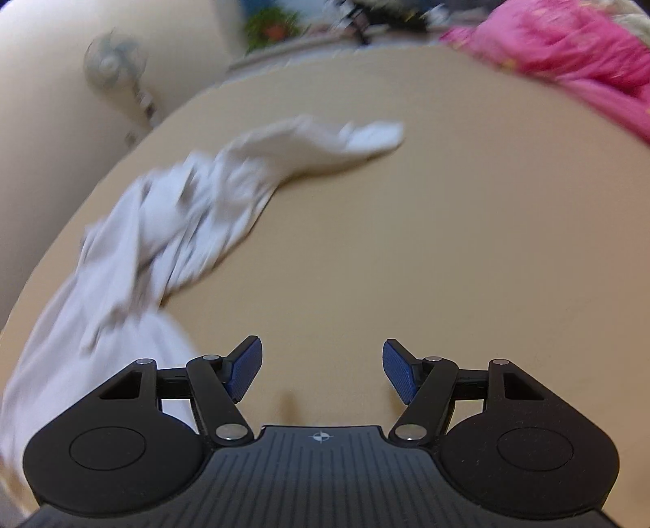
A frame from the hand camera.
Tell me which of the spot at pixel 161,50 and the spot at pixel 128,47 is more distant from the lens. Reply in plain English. The farther one is the spot at pixel 161,50.
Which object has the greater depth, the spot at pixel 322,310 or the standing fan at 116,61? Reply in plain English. The standing fan at 116,61 lies farther out.
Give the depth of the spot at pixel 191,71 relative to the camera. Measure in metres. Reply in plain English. The camera is 1.540 m from the spot at pixel 191,71.
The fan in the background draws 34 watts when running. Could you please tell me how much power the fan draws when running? 34 watts
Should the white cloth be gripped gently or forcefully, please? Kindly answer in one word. Gently
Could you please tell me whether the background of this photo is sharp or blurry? The background is rather blurry.
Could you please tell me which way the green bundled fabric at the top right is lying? The bundled fabric at the top right is actually bright pink, not green.
